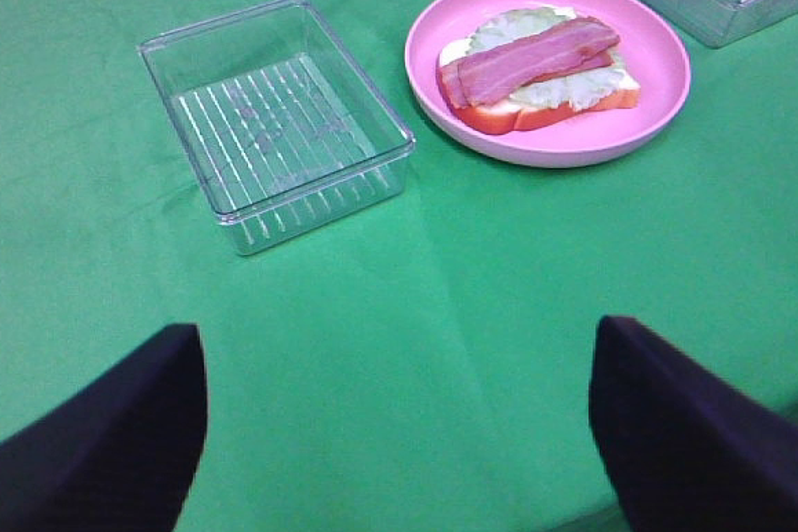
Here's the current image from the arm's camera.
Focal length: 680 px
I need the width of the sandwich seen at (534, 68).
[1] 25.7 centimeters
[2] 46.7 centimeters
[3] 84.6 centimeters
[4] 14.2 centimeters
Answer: 4
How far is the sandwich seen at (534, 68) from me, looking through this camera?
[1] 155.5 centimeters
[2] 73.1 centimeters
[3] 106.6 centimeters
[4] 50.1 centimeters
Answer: 4
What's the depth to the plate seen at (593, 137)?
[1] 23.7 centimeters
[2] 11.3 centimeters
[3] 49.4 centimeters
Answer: 3
